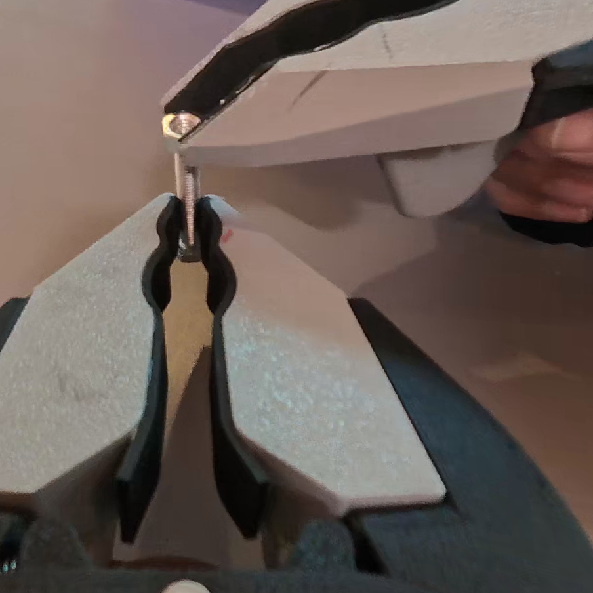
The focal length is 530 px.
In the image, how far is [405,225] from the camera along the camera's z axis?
21.7 centimetres

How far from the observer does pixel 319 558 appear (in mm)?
62

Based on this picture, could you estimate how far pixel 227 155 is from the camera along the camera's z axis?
0.107 meters

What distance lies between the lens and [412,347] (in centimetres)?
9.3

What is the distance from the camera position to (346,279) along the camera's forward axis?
203 millimetres

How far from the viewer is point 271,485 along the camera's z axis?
0.235 ft

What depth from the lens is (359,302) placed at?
0.100m

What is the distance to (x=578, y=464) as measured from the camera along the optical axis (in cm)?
18.1
